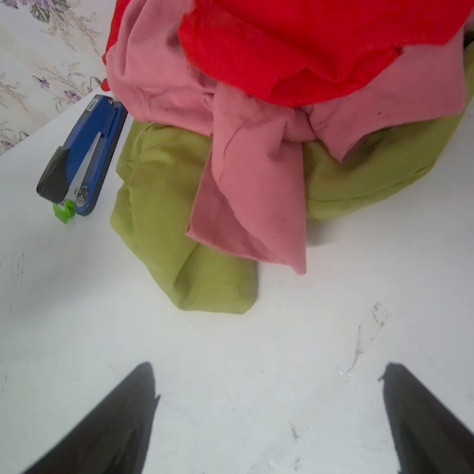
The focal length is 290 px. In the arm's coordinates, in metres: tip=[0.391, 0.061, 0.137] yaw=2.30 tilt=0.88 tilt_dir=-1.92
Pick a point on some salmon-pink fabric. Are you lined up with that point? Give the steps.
Salmon-pink fabric: pixel (248, 219)
Going straight down, the gripper lands at: (355, 336)
Error right in the picture ≈ -0.052 m
Error up in the picture ≈ 0.072 m
Picture right, in the arm's axes = (cos(yaw), sin(yaw)) = (cos(2.30), sin(2.30)) = (-0.666, 0.746)
Picture up, in the arm's axes = (-sin(yaw), cos(yaw)) = (-0.746, -0.666)
Move = error right × picture right + error up × picture up = -0.052 × (-0.666, 0.746) + 0.072 × (-0.746, -0.666) = (-0.019, -0.087) m
New position = tip + move = (0.391, 0.061) + (-0.019, -0.087) = (0.372, -0.026) m
Distance to move = √((-0.019)² + (-0.087)²) = 0.089 m
Lined up (within 0.02 m)? 0.089 ≥ 0.02, so no
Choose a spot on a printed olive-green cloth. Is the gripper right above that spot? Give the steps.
Printed olive-green cloth: pixel (207, 280)
Going straight down, the gripper lands at: (355, 336)
Error right in the picture ≈ -0.103 m
Error up in the picture ≈ 0.037 m
Picture right, in the arm's axes = (cos(yaw), sin(yaw)) = (cos(2.30), sin(2.30)) = (-0.666, 0.746)
Picture up, in the arm's axes = (-sin(yaw), cos(yaw)) = (-0.746, -0.666)
Move = error right × picture right + error up × picture up = -0.103 × (-0.666, 0.746) + 0.037 × (-0.746, -0.666) = (0.041, -0.101) m
New position = tip + move = (0.391, 0.061) + (0.041, -0.101) = (0.432, -0.040) m
Distance to move = √(0.041² + (-0.101)²) = 0.109 m
Lined up (within 0.02 m)? 0.109 ≥ 0.02, so no
